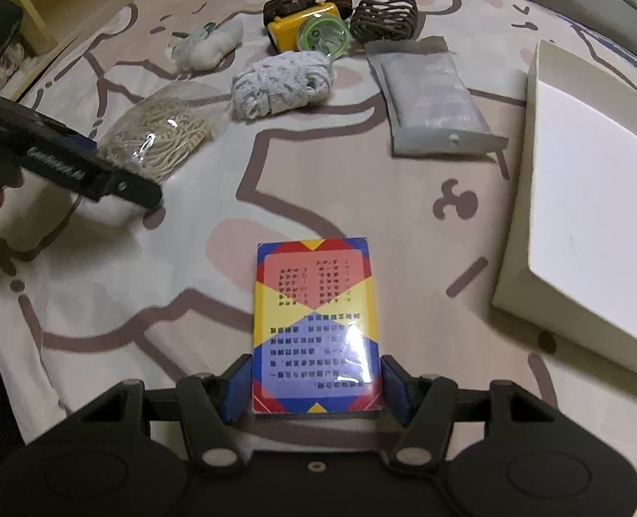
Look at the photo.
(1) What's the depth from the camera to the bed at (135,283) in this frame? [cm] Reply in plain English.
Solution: Close to 19.5 cm.
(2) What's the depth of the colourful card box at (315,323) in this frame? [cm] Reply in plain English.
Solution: Close to 14.1 cm.
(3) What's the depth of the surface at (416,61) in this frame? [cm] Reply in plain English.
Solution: Close to 24.7 cm.
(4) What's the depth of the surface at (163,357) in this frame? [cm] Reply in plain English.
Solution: Close to 17.2 cm.
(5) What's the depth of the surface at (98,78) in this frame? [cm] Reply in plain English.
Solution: Close to 31.6 cm.
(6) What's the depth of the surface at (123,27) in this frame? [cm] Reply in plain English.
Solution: Close to 37.6 cm.
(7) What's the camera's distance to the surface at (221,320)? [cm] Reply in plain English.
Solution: The depth is 17.9 cm.
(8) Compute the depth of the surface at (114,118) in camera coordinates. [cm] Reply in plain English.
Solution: Looks like 28.2 cm.
